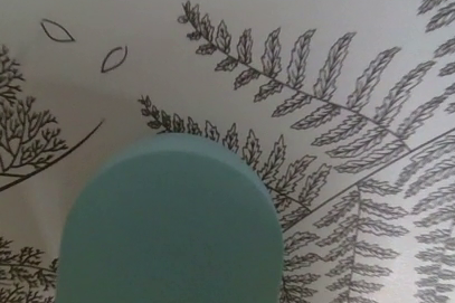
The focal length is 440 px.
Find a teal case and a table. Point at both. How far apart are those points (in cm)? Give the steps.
Teal case: at (169, 280), depth ≈ 7.6 cm
Table: at (411, 73), depth ≈ 8.9 cm
Difference across the image ≈ 6.4 cm
Depth difference = 8.9 - 7.6 = 1.3 cm
Distance = √(difference across the image² + depth difference²) = √(6.4² + 1.3²) = 6.5 cm
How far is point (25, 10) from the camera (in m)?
0.085
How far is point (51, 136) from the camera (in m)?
0.093
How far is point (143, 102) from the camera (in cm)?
9.1
